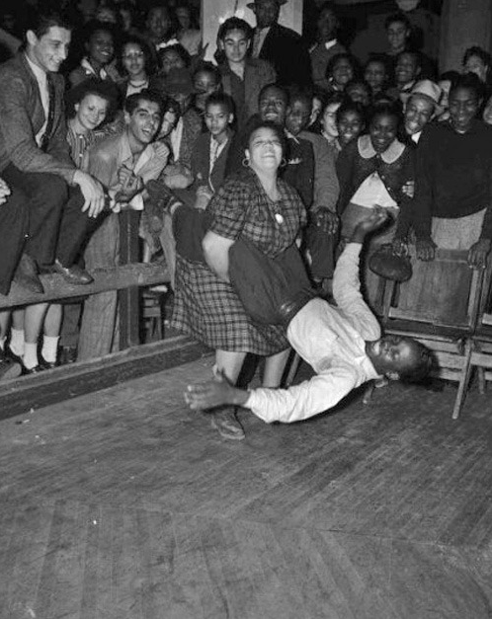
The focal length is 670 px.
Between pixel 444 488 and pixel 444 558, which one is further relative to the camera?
pixel 444 488

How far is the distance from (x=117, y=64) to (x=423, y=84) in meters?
2.91

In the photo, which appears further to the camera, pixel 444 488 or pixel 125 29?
pixel 125 29

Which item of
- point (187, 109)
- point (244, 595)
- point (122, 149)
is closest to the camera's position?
point (244, 595)

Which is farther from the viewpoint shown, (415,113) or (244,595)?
(415,113)

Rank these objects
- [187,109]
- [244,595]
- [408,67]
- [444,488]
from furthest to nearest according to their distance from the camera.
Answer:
[408,67], [187,109], [444,488], [244,595]

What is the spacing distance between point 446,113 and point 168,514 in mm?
4982

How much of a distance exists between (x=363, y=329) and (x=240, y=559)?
54.7 inches

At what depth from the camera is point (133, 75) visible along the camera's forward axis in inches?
233

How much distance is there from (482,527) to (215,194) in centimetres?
225

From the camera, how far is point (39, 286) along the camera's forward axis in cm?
406

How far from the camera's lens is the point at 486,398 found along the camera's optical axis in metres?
5.20

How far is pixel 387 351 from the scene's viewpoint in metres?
3.29

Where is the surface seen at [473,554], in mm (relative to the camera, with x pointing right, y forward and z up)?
(1043, 3047, -1123)

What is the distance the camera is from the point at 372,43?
483 inches

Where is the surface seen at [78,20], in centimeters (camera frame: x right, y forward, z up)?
(-199, 791, 344)

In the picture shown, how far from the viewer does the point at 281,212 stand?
3857 mm

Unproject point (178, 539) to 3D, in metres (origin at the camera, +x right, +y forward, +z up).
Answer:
(-0.31, 3.02, -1.05)

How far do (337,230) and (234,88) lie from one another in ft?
5.80

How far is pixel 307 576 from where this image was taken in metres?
2.81

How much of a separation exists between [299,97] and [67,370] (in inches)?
109

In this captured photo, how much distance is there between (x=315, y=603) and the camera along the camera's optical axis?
104 inches

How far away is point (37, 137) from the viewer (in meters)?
4.17
